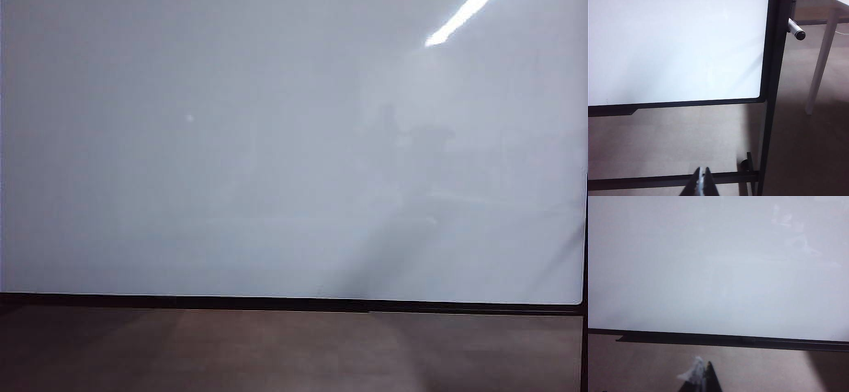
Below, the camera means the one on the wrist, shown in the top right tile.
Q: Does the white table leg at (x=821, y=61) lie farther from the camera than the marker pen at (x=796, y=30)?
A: Yes
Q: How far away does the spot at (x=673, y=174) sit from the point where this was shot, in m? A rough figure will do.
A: 1.09 m
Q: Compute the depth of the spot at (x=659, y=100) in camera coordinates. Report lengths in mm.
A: 460 mm
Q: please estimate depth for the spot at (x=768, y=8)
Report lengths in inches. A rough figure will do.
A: 13 in
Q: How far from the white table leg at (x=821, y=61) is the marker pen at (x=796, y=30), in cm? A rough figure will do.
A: 99 cm
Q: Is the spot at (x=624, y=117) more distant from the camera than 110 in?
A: No
